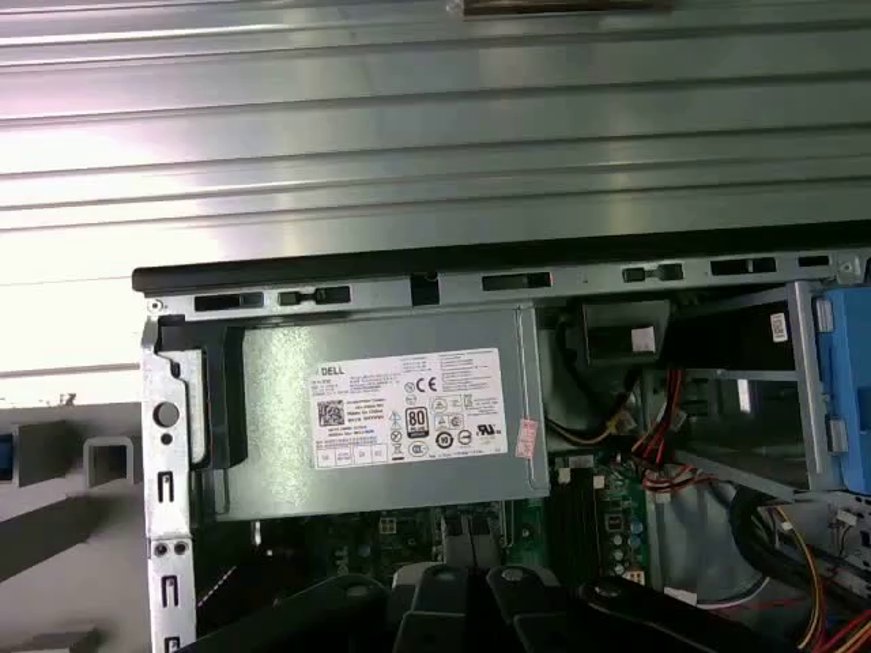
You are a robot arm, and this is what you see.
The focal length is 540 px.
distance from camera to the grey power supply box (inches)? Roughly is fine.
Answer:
About 9 inches.
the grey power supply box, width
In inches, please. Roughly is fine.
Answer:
Around 3 inches across.
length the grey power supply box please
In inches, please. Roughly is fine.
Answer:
It measures roughly 5 inches.
